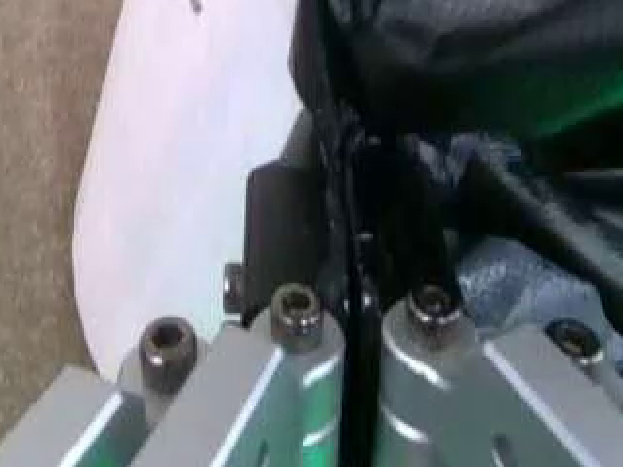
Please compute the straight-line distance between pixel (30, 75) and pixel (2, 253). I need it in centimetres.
8.7 centimetres
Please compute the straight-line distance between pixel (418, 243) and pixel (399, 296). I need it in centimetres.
0.9 centimetres
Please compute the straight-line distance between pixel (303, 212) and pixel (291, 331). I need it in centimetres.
2.3 centimetres
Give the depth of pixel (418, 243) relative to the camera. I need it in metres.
0.102 metres
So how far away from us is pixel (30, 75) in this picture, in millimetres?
366 millimetres
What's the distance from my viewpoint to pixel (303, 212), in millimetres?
106 millimetres
